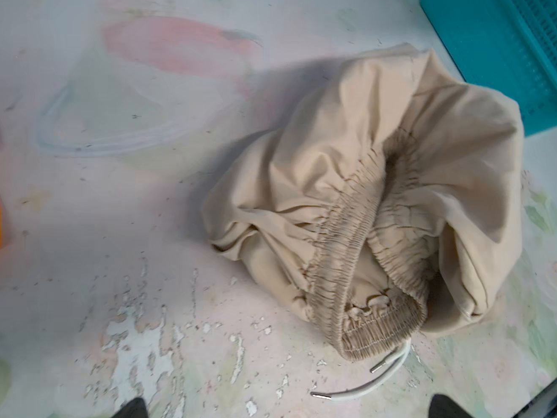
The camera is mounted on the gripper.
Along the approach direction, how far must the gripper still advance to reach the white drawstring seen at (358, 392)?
5.3 in from the fingertips.
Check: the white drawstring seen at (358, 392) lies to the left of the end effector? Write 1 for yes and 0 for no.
0
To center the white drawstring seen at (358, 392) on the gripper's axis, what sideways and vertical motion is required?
Shift 3.0 in right and 6.8 in down.
